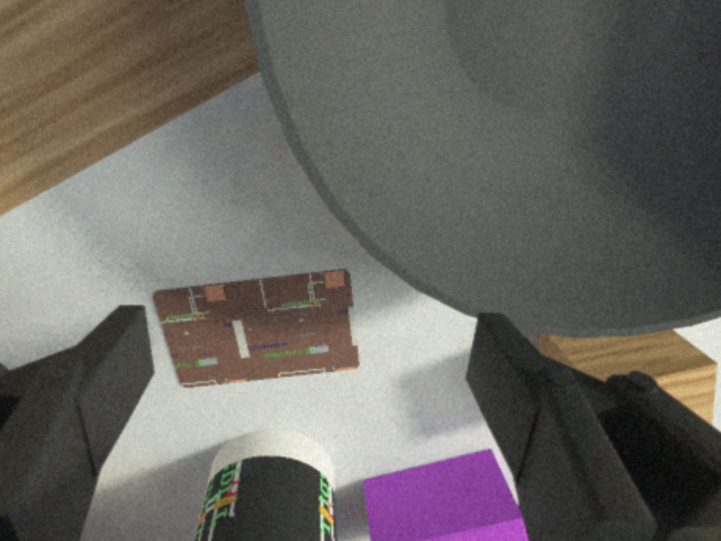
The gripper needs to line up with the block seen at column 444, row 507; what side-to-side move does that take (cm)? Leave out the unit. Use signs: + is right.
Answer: 6.2
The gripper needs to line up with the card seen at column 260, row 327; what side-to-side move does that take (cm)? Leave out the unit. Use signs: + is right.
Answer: -2.5
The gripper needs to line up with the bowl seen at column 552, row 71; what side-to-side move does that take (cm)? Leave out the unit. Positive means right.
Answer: 8.4
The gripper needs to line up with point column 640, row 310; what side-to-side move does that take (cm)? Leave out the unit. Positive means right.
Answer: 9.8
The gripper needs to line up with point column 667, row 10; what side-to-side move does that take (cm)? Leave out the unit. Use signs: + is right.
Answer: 11.9
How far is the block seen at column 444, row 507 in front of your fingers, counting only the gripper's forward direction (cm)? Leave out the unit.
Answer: 5.0
